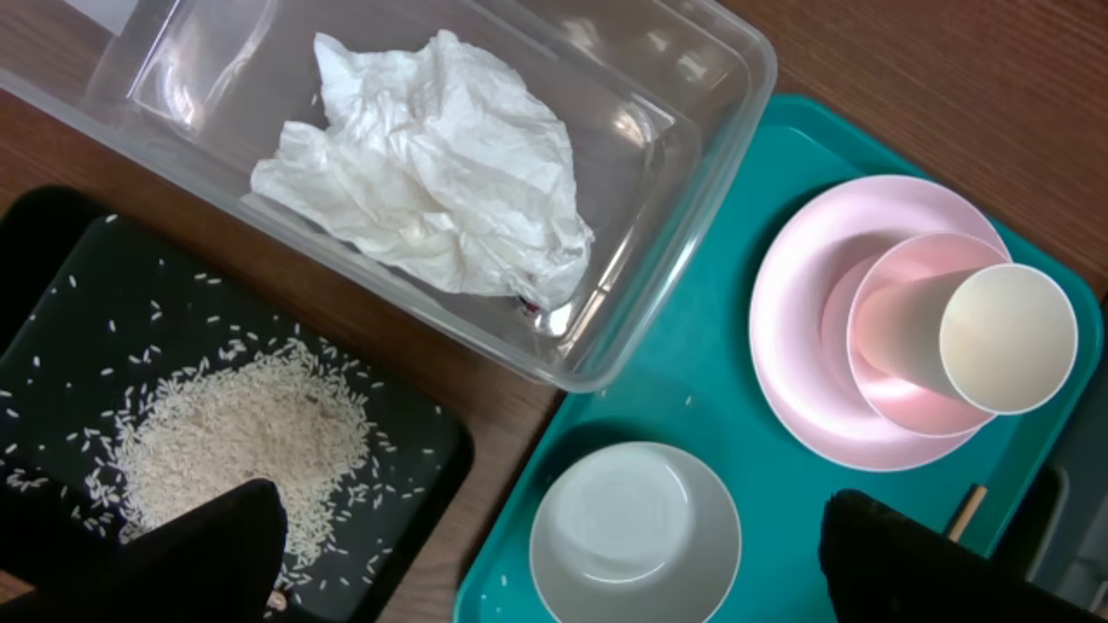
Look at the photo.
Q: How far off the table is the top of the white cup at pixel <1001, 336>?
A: It reaches 0.096 metres.
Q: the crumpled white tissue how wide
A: I'd estimate 0.166 metres.
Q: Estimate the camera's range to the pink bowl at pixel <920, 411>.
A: 0.335 metres.
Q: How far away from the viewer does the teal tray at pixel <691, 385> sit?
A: It's 0.363 metres away.
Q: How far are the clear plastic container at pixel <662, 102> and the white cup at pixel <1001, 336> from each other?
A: Approximately 0.224 metres.
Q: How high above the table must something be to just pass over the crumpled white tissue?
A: It reaches 0.071 metres.
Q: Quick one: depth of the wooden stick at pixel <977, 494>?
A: Depth: 0.385 metres.
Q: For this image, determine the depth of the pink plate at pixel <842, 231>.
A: Close to 0.362 metres.
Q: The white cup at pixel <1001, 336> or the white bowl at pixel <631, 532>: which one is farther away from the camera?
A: The white bowl is further away.
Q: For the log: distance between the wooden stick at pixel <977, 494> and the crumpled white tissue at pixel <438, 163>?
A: My estimate is 0.417 metres.
